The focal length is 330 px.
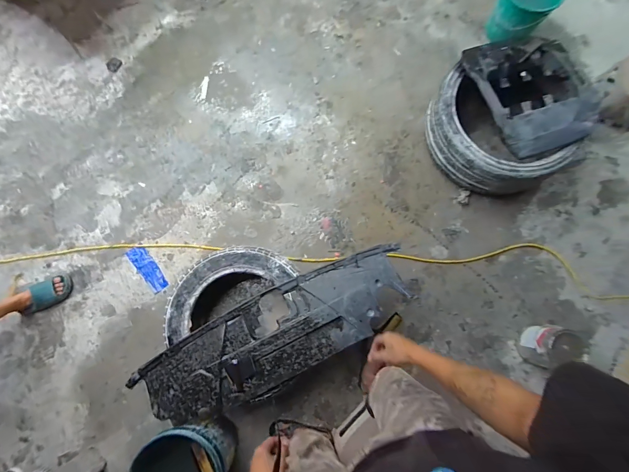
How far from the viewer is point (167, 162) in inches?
62.88

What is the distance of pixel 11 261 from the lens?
1.54 m

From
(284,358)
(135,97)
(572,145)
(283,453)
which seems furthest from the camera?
(135,97)

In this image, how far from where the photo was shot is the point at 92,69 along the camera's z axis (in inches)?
66.62

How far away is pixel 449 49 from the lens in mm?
1665

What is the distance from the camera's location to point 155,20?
174.3 cm

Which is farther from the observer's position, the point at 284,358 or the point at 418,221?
the point at 418,221

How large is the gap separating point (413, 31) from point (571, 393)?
186.8 centimetres

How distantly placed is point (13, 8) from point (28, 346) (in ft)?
5.81

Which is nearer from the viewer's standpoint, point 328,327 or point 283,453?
point 283,453

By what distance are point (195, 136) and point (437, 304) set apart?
140.5cm

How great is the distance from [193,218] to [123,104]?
2.336 ft

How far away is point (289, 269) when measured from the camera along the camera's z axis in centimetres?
127.1

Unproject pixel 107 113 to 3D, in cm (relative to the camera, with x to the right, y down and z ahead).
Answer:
(-104.4, -61.7, 164.4)

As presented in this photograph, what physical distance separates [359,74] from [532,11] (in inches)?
32.40

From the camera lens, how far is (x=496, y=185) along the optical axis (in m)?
1.41

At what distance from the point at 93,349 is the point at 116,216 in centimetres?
60.6

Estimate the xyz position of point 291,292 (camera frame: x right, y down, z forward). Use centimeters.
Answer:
(-8.7, 21.8, 125.5)

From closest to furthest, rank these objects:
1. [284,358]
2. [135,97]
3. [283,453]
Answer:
[283,453], [284,358], [135,97]

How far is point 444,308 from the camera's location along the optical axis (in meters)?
1.46

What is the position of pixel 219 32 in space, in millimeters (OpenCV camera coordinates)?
(-505, -1087, 1736)

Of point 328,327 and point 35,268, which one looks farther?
point 35,268

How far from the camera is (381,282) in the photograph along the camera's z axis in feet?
4.06
